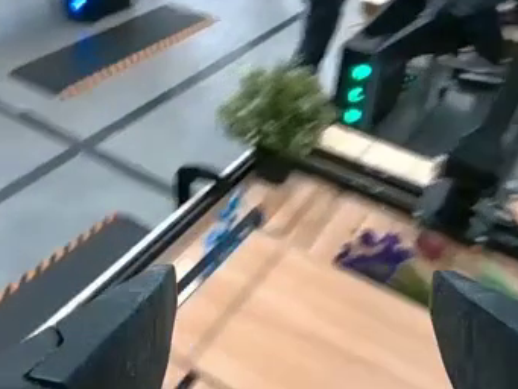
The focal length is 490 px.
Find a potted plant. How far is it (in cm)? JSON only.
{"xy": [278, 113], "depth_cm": 77.4}
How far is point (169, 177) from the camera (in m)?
2.255
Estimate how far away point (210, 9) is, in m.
3.750
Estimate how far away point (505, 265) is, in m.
0.791
